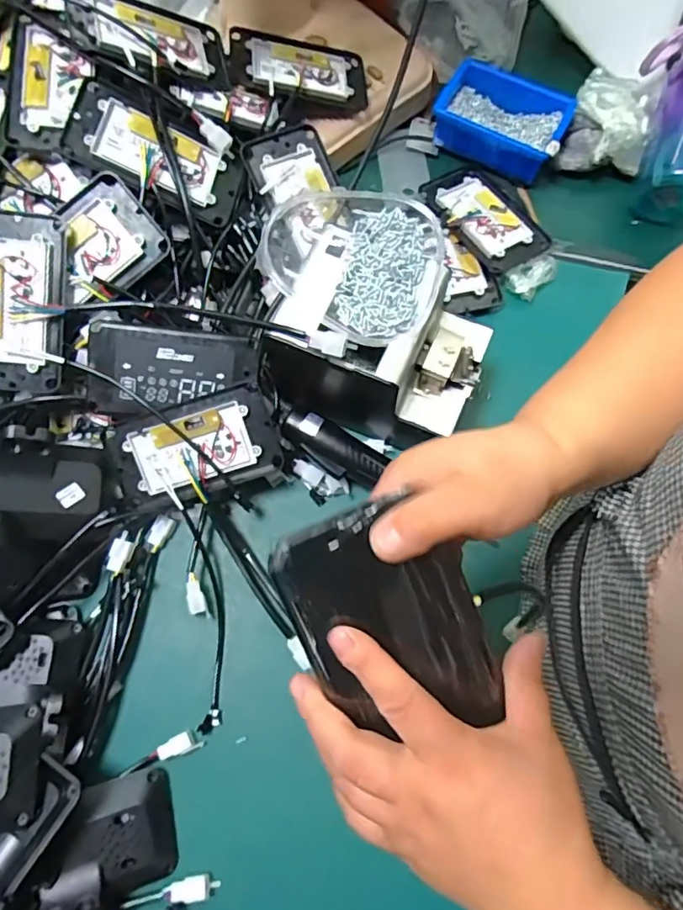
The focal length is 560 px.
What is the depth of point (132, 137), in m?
0.52
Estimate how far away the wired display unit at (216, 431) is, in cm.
52.8
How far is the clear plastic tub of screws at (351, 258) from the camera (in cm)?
47.0
